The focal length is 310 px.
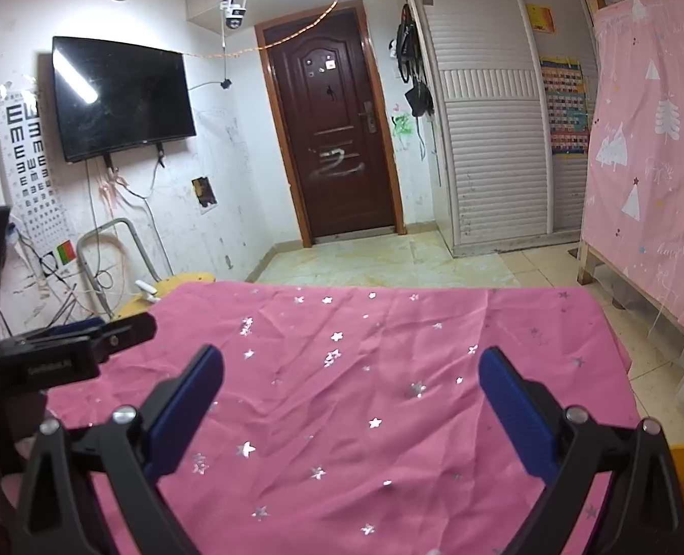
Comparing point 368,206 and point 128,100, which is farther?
point 368,206

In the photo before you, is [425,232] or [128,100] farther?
[425,232]

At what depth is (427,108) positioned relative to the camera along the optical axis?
1654 millimetres

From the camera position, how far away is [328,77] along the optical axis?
2175mm

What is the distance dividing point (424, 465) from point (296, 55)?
109.59 inches

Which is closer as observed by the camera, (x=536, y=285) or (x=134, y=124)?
(x=134, y=124)

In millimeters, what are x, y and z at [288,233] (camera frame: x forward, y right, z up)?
(2771, -485, 396)

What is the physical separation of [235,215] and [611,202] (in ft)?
7.733

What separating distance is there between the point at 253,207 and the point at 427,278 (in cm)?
152.8

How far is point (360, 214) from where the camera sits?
2666 mm

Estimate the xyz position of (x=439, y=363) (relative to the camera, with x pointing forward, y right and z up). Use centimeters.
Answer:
(23.0, 7.6, -6.7)

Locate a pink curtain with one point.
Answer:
[675,149]

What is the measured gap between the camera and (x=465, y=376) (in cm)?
21.0

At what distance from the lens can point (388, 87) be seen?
6.846 ft

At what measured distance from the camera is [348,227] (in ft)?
8.967

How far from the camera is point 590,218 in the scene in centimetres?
119.8

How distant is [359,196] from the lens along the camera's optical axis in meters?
2.591

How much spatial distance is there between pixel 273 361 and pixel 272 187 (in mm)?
2520
